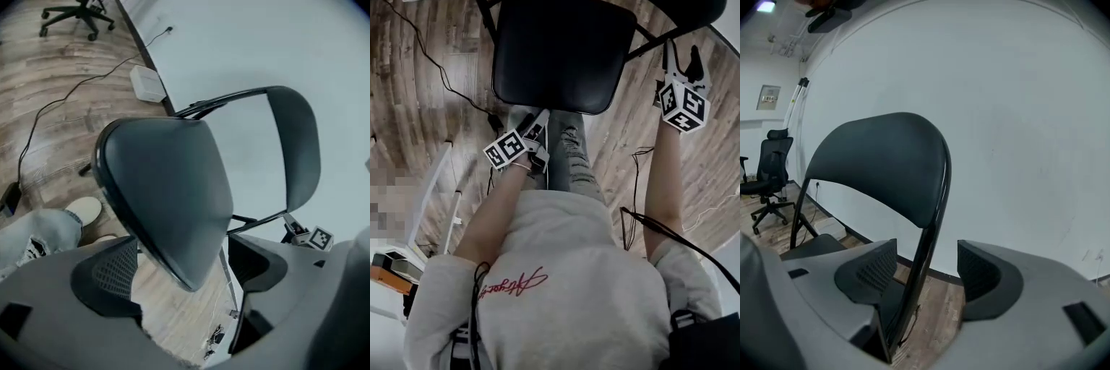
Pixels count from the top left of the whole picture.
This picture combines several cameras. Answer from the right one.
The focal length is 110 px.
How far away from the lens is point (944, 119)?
0.37 metres

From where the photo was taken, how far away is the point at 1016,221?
1.179 ft

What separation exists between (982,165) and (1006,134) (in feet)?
0.47

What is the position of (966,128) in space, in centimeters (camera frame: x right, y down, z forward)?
(15.2, -20.7, 35.9)

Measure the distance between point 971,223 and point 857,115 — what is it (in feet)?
2.65

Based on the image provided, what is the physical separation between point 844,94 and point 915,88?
1.845 feet

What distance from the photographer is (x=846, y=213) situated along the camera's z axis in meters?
0.71

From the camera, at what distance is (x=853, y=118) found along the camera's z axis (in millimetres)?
511

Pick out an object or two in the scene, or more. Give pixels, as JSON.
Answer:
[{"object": "office chair", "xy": [762, 181]}, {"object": "white wall", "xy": [1029, 130]}, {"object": "backrest", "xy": [885, 166]}]

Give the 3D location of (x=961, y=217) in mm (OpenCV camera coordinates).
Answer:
(149, 134, 434)

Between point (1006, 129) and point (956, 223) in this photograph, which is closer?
point (1006, 129)

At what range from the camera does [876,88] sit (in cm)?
42.9

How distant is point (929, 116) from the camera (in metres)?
0.39

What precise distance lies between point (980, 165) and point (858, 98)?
733mm

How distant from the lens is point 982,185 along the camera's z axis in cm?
38.3

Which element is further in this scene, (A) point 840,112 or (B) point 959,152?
(A) point 840,112

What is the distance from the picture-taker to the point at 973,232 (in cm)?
42.6

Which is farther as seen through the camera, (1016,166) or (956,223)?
(956,223)
